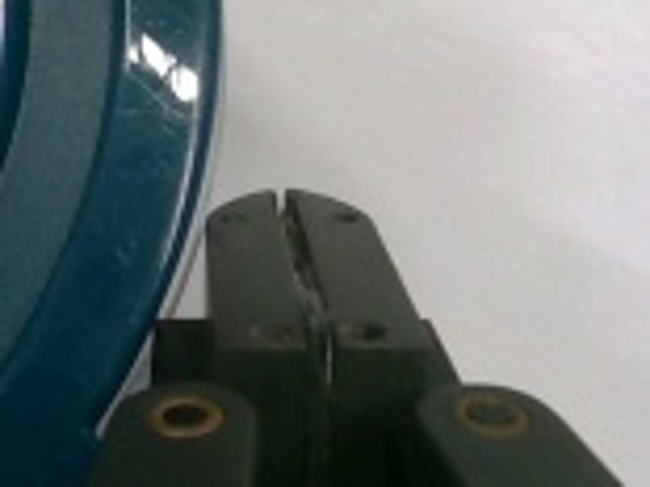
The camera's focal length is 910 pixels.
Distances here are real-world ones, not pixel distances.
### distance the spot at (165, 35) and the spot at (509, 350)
8.5 cm.

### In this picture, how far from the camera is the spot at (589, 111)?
16.8 cm.

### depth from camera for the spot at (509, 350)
15.8 cm.

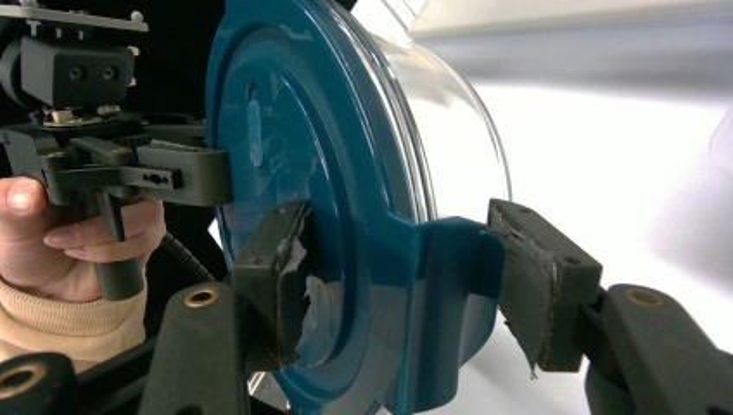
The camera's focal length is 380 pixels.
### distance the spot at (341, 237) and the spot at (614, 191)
16.7 cm.

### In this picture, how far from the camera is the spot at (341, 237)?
8.9 cm.

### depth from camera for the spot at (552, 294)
6.9 cm.

